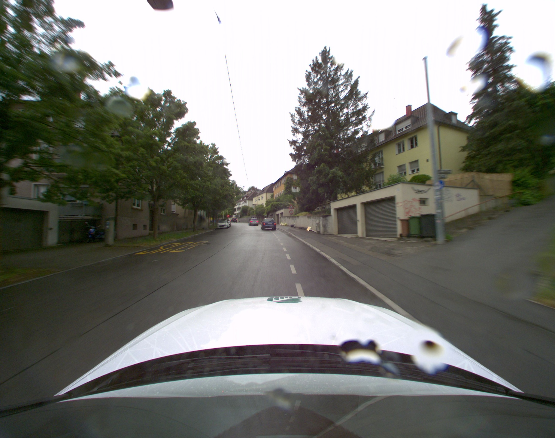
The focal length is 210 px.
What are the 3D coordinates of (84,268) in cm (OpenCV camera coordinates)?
(-691, 177, 729)

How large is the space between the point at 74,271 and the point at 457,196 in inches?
723

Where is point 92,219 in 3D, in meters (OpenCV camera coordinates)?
(-14.16, 0.14, 15.57)

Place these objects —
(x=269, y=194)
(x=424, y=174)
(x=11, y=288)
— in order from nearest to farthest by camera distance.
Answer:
(x=11, y=288)
(x=424, y=174)
(x=269, y=194)

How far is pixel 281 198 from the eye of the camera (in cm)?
4896

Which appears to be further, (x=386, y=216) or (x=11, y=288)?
(x=386, y=216)

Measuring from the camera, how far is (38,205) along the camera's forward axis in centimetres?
1160

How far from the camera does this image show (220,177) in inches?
1002

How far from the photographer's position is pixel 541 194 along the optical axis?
14.1 m

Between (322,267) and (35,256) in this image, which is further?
(35,256)

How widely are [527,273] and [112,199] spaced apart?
18.1 metres

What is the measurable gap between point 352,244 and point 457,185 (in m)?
10.1

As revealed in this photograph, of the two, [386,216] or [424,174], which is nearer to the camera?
[386,216]

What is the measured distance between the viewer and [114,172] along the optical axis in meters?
9.54

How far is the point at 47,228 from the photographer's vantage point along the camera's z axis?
12.2 metres

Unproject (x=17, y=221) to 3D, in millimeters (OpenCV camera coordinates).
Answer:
(-13780, 173, 10825)

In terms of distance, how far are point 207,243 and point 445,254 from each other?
11.8m

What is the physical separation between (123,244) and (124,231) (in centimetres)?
473

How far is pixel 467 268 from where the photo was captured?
5243mm

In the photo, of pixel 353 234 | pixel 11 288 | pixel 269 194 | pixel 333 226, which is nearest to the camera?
pixel 11 288

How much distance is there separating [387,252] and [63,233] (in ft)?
60.8

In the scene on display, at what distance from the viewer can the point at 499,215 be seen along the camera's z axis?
10740mm

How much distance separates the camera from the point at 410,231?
9894mm
